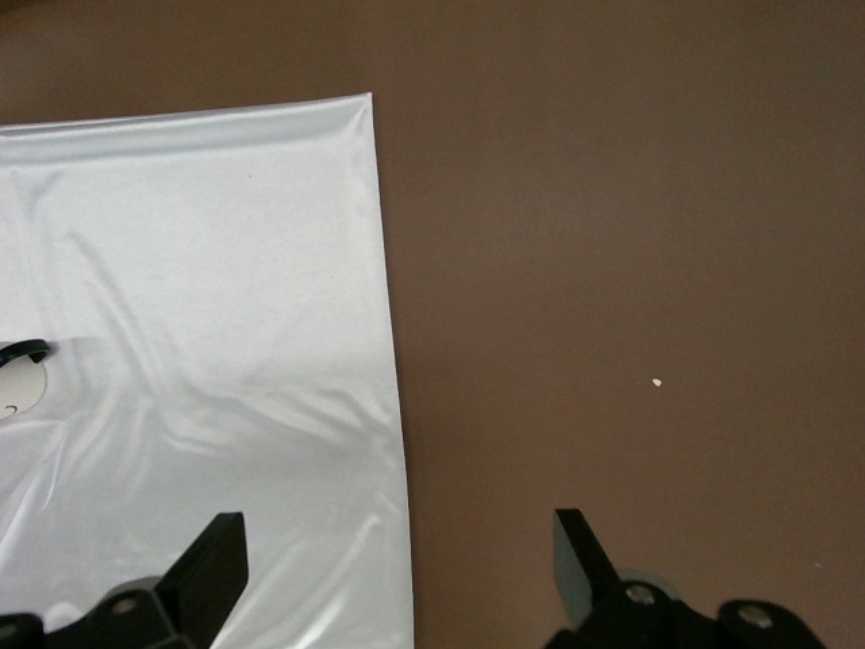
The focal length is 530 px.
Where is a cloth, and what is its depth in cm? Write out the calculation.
Location: (193, 256)
Edges: (47, 371), (393, 371)
Span in pixels = 393 - 47 = 346 px
Physical span ≈ 42.5 cm
Depth = focal length · physical span / span in pixels = 530 · 42.5 / 346 = 65.1 cm
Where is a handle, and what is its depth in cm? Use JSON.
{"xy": [34, 348], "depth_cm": 61.4}
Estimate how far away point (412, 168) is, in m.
0.591
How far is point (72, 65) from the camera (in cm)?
59.7
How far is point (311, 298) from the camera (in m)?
0.610
